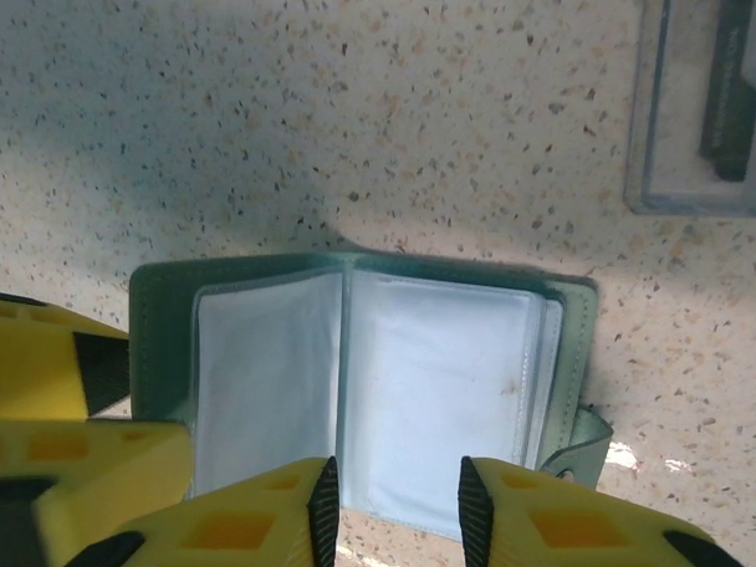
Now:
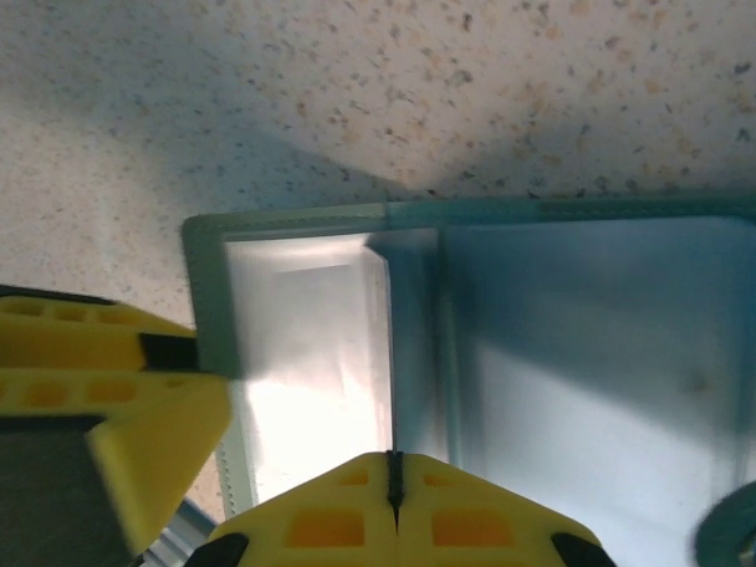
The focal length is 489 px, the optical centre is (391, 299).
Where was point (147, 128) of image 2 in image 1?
[42, 106]
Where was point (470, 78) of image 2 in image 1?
[346, 87]
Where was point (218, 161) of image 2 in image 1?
[122, 140]
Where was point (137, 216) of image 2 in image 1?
[20, 191]
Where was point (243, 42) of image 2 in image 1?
[156, 41]
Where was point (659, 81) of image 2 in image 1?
[465, 99]
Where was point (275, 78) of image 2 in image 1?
[185, 74]
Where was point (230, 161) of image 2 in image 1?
[135, 140]
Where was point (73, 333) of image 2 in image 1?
moved
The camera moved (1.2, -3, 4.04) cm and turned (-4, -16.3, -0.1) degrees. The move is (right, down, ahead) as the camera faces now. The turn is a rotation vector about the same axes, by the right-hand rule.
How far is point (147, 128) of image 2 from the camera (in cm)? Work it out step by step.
In image 1: (42, 106)
Lens distortion: small
Without the rotation = (42, 106) rotated by (4, 16.3, 0.1) degrees = (215, 95)
Parallax in x = 215 − 147 = 68 px
Pixels from centre = 215 − 391 = -176 px
Depth = (focal length × move right − pixels from centre × move ahead) / parallax = (489 × 1.2 − (-176) × 4.04) / 68 = (586.8 − (-711.04)) / 68 = 1297.84 / 68 = 19.1 cm
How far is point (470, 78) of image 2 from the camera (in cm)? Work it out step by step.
In image 1: (346, 87)
Lens distortion: small
Without the rotation = (346, 87) rotated by (4, 16.3, 0.1) degrees = (488, 41)
Parallax in y = 41 − 78 = -37 px
Pixels from centre = 41 − 299 = -258 px
Depth = (focal length × move down − pixels from centre × move ahead) / parallax = (489 × (-3) − (-258) × 4.04) / (-37) = (-1467 − (-1042.32)) / (-37) = -424.68 / (-37) = 11.5 cm
